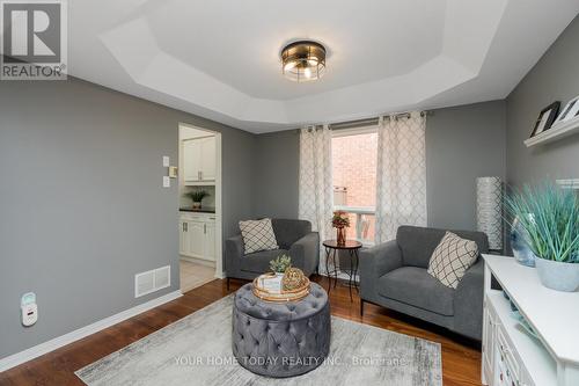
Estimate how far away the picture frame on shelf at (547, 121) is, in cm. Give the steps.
Edge pixels: (556, 100), (533, 136)
Real span ≈ 28.5 cm
Span in the image = √((556 − 533)² + (136 − 100)²) = 43 px
Focal length ≈ 260 px
Depth = focal length × real span / span in the image = 260 × 28.5 / 43 = 172.3 cm
